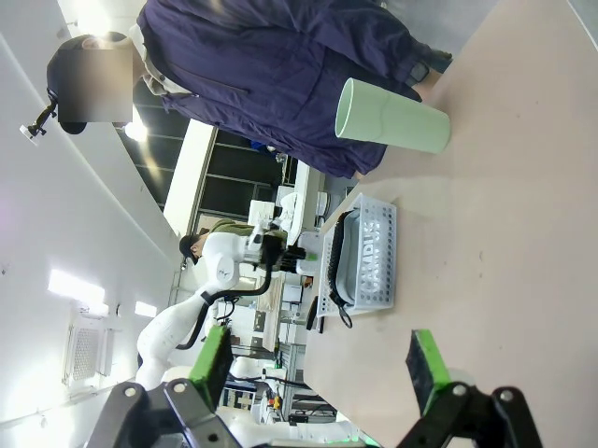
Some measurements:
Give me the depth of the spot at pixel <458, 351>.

36.9 centimeters.

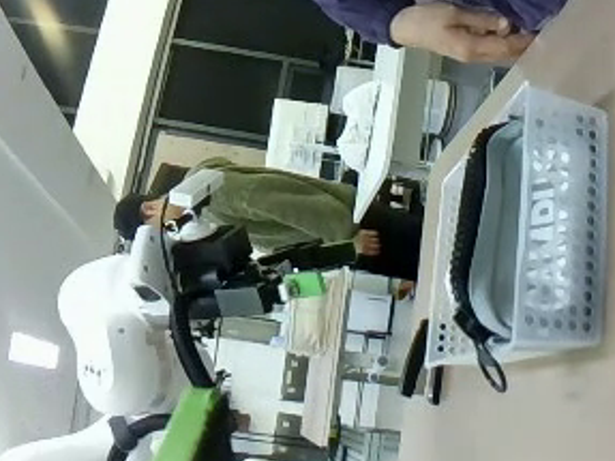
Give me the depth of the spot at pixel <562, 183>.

55.3 centimeters.

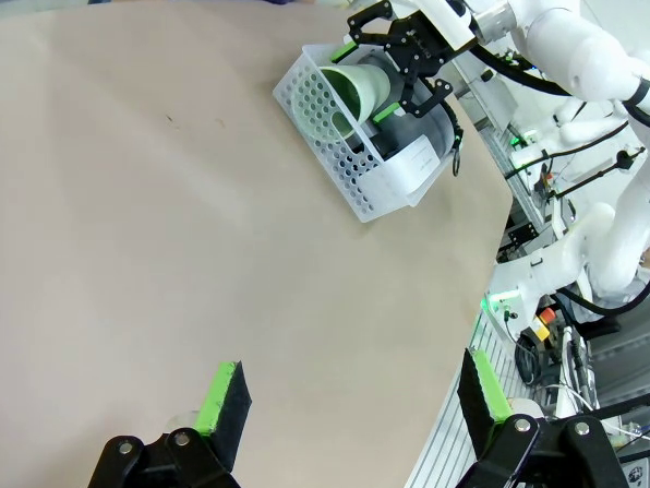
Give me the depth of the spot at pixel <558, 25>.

32.2 centimeters.

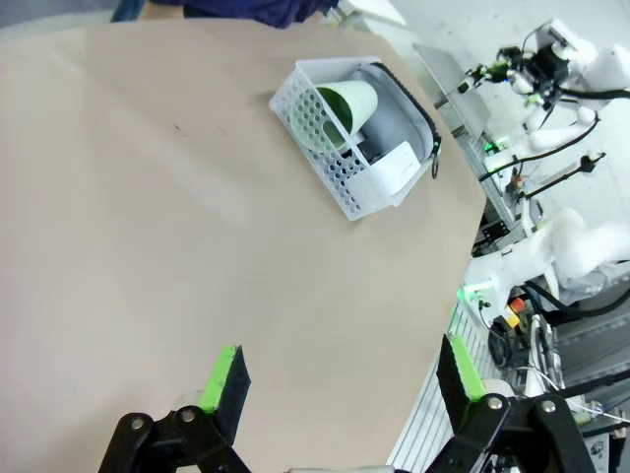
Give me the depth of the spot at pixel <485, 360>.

95.2 centimeters.

